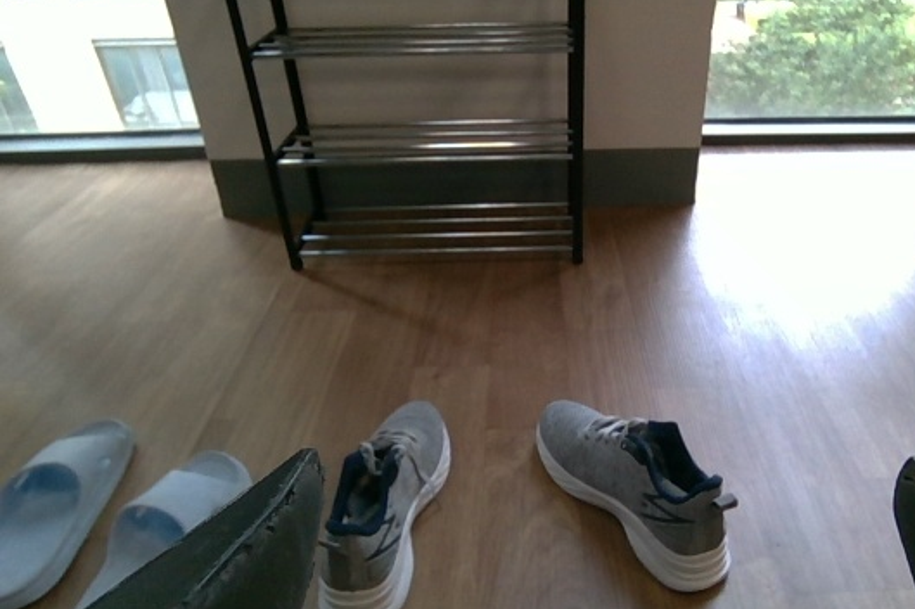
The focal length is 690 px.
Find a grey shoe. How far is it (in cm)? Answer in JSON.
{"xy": [632, 467], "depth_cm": 66.5}
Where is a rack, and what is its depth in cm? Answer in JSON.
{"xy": [486, 225], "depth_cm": 132.2}
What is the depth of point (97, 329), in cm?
101.6
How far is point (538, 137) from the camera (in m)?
1.301
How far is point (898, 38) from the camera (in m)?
1.661
